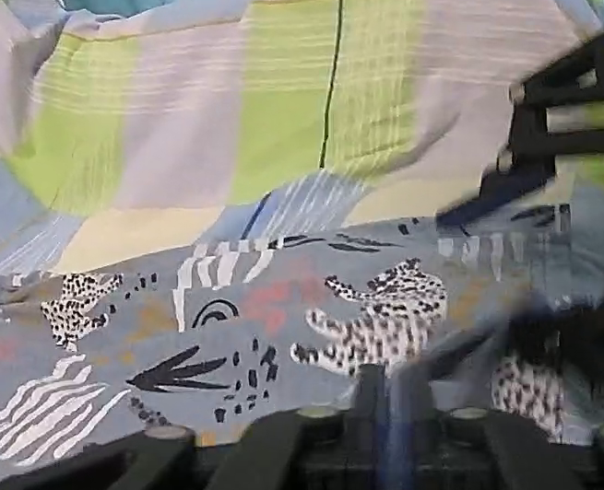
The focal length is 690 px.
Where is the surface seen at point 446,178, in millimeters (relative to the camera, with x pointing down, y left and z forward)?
(-46, -99, 465)

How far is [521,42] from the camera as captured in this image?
0.465 metres

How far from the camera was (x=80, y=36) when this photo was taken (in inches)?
25.43

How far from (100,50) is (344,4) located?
25.5 cm

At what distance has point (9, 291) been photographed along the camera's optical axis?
0.447 metres

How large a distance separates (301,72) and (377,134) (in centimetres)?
8.1

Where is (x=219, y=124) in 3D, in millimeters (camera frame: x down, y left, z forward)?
(-98, 68, 557)

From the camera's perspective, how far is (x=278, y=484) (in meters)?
0.080

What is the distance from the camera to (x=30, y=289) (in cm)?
43.7

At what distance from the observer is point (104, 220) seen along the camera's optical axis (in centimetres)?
58.8

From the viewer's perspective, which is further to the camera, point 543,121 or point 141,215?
point 141,215

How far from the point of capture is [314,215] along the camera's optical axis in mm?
459

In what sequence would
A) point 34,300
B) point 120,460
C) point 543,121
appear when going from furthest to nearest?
point 34,300
point 543,121
point 120,460

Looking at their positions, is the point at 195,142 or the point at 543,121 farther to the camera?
the point at 195,142

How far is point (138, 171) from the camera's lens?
594 mm

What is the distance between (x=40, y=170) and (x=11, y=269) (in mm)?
121

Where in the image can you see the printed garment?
(224, 337)
